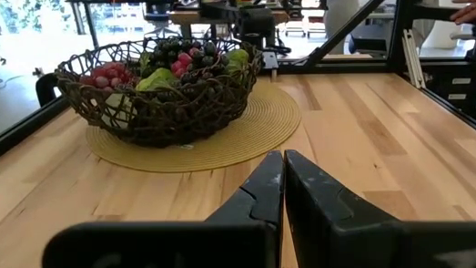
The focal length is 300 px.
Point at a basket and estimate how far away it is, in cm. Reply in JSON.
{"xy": [164, 117], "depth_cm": 37.5}
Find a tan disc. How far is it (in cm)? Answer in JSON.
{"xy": [267, 124], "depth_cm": 49.5}
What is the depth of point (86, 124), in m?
0.506
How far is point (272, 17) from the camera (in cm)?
70.9
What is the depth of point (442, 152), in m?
0.414
